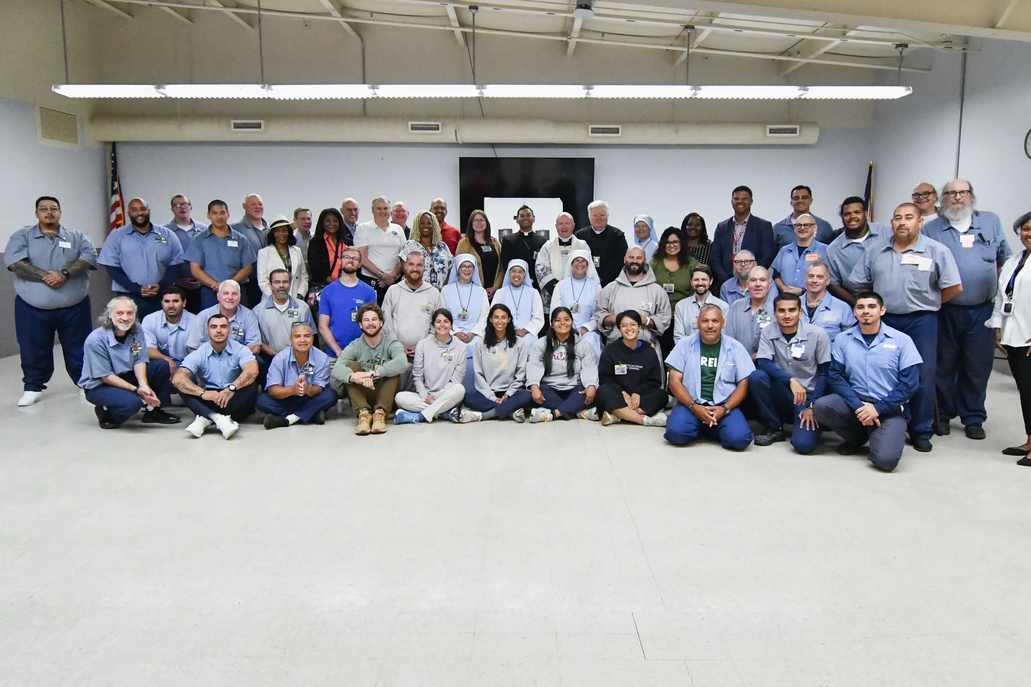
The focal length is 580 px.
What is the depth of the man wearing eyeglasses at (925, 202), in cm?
473.0
